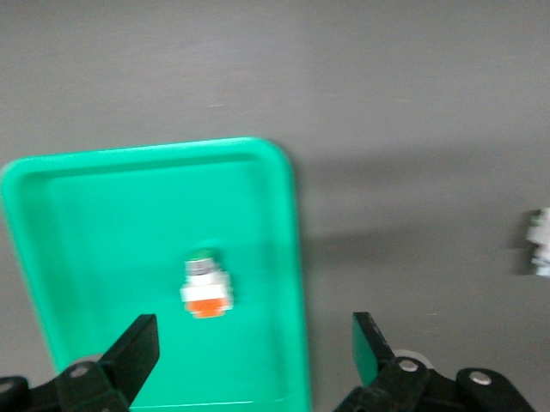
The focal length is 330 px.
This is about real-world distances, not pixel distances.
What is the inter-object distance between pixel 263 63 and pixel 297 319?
0.796 feet

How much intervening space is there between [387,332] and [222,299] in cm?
18.4

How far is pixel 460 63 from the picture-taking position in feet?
0.939

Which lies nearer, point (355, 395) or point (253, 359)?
point (355, 395)

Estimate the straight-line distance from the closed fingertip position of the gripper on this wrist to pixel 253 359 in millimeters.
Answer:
238

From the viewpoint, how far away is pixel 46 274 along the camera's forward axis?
326 mm

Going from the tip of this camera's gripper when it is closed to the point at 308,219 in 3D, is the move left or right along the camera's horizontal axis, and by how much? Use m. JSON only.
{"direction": "right", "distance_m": 0.040}

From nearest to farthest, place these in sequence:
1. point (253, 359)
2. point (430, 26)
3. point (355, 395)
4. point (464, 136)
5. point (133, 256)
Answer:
point (355, 395), point (430, 26), point (464, 136), point (133, 256), point (253, 359)

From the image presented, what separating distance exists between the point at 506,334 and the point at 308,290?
22.3 centimetres

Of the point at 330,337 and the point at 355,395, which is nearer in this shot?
the point at 355,395

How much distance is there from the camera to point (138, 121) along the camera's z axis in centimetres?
30.8

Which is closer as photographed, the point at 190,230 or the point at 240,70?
the point at 240,70

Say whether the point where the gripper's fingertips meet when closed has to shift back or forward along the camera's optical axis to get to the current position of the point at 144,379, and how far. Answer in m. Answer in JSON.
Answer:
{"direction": "back", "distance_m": 0.028}

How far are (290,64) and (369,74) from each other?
6.9 cm

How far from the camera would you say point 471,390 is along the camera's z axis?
92mm

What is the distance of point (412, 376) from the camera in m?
0.100

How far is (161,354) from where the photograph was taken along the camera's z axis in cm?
37.8

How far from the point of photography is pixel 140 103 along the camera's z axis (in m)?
0.303

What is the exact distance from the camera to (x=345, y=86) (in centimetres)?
29.4

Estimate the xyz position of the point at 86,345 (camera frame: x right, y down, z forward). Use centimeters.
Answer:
(-21.2, 15.1, 36.5)

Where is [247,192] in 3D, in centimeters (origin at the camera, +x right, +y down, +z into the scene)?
(-2.9, -1.6, 32.2)

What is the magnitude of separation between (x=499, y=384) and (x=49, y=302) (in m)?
0.378

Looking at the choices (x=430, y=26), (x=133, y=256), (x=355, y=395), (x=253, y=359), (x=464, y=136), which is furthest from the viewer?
(x=253, y=359)

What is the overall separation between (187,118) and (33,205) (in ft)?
0.557

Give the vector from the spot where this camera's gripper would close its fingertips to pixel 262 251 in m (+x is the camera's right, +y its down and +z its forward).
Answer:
(-0.005, -0.020, 0.175)

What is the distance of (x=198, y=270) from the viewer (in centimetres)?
32.1

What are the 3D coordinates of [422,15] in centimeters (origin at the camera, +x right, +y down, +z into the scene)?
(12.1, -16.3, 27.7)
